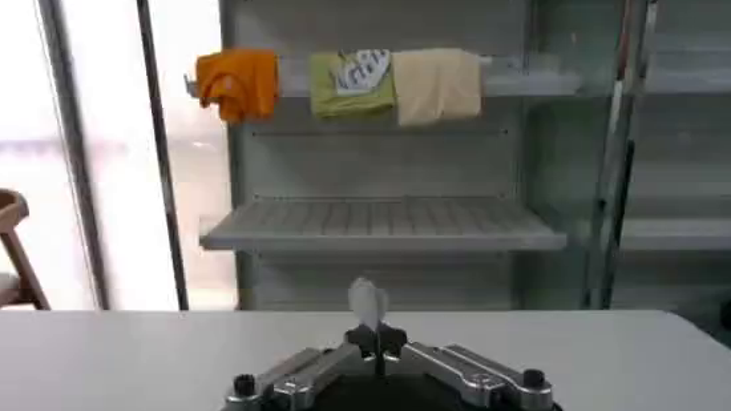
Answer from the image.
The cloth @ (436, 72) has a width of 19cm.
